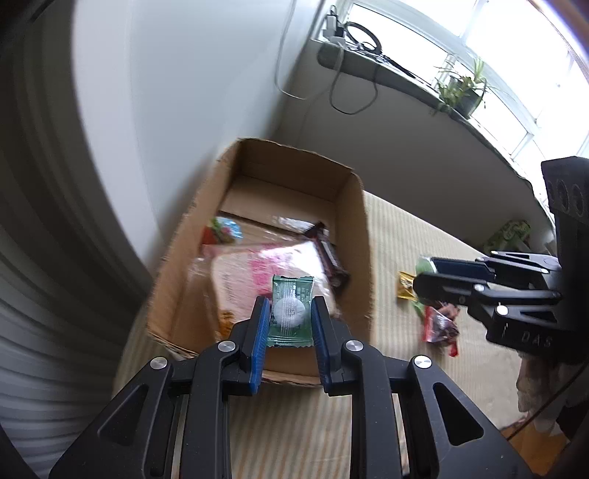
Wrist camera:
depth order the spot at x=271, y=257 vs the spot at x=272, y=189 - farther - The spot at x=272, y=189.
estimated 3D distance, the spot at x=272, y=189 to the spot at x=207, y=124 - 4.9in.
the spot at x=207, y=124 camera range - 7.9in.
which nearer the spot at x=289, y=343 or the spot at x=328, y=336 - The spot at x=328, y=336.
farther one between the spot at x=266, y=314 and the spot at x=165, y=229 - The spot at x=165, y=229.
